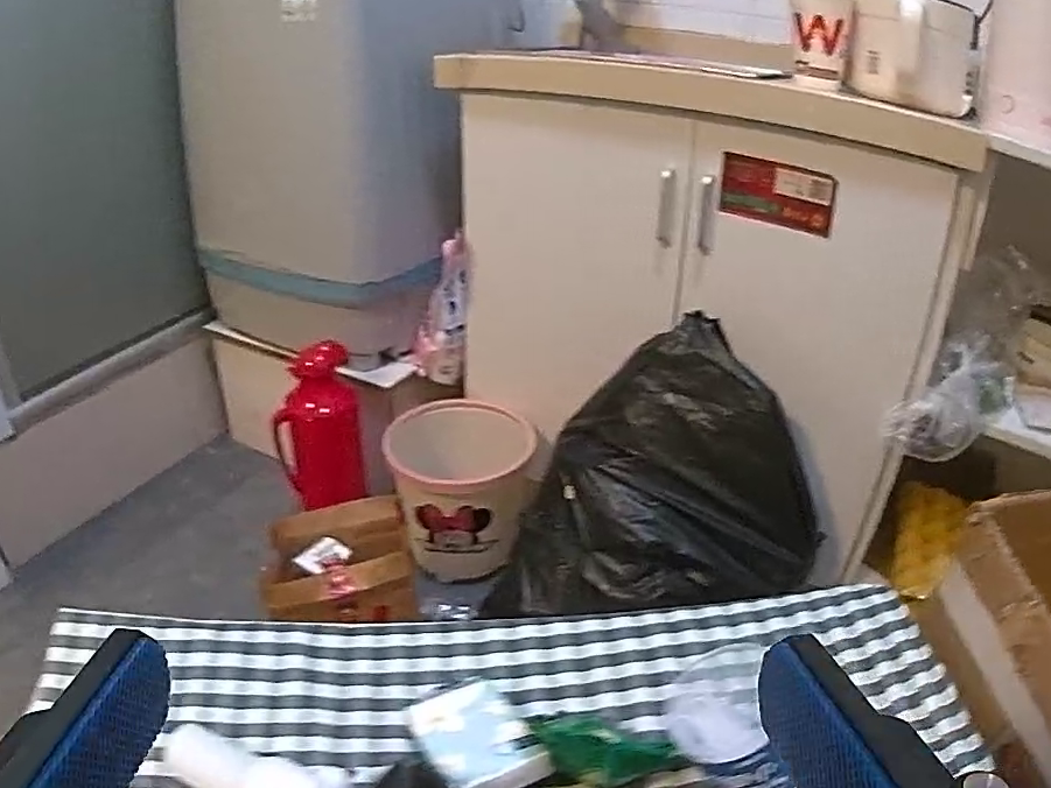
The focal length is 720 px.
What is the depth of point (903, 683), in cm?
36.5
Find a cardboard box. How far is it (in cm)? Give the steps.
Position in the image: (370, 589)
Edge pixels: (272, 564), (411, 558)
Apparent span = √((411 − 272)² + (564 − 558)²) = 139 px
Physical span ≈ 17.7 cm
Depth = focal length × physical span / apparent span = 720 × 17.7 / 139 = 91.7 cm
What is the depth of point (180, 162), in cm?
123.6
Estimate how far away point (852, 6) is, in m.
0.66
